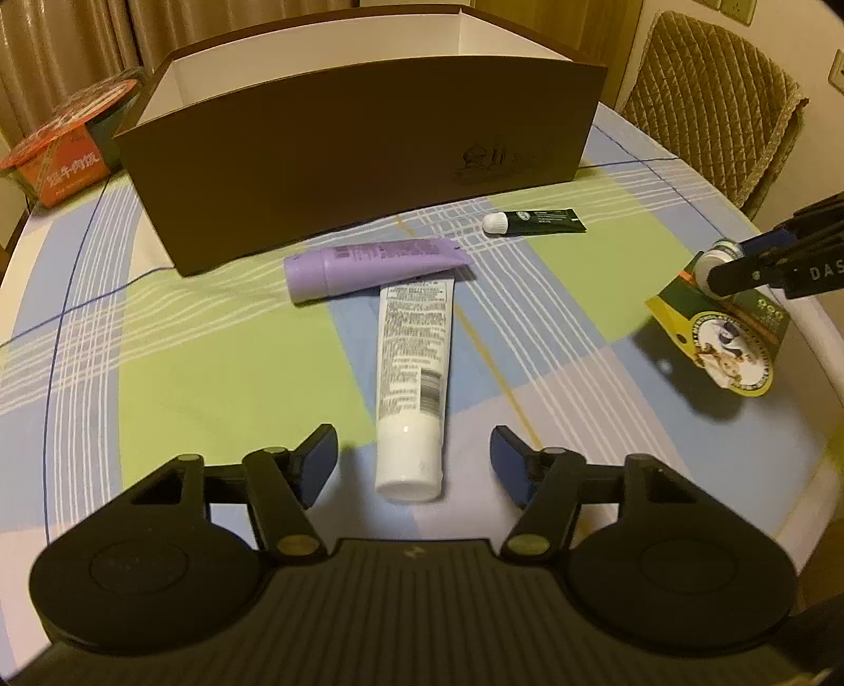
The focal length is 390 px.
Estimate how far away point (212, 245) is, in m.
0.23
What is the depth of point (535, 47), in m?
0.28
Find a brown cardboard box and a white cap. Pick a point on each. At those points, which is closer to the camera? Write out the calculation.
Brown cardboard box: at (274, 134), depth ≈ 19.2 cm
White cap: at (409, 463), depth ≈ 15.0 cm
Depths: 15.0 < 19.2
Closer: white cap
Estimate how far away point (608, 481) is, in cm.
8.6
